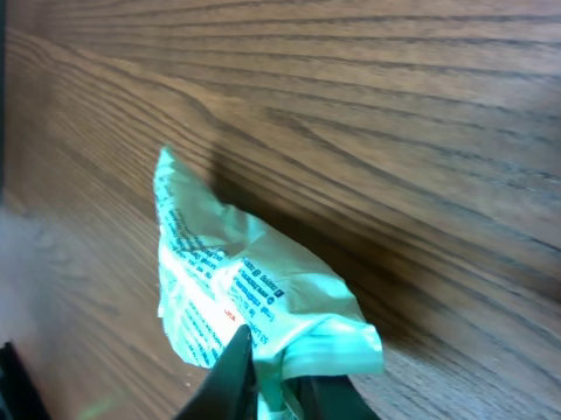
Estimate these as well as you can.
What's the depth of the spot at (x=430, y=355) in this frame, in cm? approximately 12.3 cm
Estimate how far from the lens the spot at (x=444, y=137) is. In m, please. approximately 0.113 m
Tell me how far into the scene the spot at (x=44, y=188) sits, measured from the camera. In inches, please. approximately 13.0 in
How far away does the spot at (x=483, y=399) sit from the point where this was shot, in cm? approximately 11.4 cm
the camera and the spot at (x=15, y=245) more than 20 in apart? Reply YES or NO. NO
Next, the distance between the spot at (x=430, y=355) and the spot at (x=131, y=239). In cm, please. approximately 18.7 cm
